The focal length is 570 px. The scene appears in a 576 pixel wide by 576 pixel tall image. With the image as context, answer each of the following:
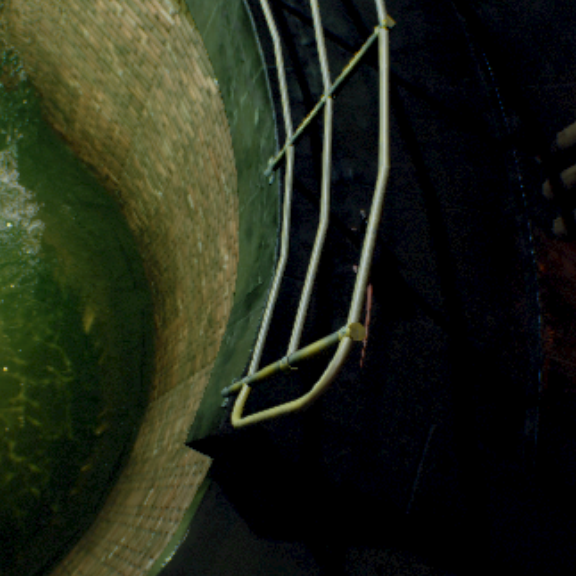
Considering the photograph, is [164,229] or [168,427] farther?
[164,229]

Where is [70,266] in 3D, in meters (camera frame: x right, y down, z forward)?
(-4.40, -0.41, 11.67)

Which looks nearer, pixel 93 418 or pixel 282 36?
pixel 282 36

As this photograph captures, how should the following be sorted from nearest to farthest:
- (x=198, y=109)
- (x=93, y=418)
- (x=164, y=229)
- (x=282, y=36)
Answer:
(x=282, y=36) → (x=198, y=109) → (x=164, y=229) → (x=93, y=418)

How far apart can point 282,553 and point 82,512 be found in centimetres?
636

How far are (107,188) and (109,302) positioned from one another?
272cm

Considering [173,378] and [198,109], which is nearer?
[198,109]

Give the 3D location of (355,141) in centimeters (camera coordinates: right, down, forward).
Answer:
(46, -98, 391)

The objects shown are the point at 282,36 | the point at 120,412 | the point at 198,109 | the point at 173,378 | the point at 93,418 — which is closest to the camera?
the point at 282,36

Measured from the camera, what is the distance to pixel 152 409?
7278 mm

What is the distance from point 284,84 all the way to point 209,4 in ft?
4.30

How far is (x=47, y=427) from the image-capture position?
40.7ft

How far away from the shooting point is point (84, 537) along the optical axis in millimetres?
6704

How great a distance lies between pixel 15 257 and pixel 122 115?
23.9ft

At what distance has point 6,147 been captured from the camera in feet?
30.9

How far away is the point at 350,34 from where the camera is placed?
4222 mm

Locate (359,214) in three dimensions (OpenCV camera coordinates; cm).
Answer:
(46, -47, 372)

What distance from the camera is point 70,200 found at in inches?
377

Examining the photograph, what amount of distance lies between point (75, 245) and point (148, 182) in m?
4.14

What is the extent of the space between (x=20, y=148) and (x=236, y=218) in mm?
5843

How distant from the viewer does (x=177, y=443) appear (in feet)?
17.4

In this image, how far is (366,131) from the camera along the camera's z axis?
13.1 ft

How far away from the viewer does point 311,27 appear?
4.07 m
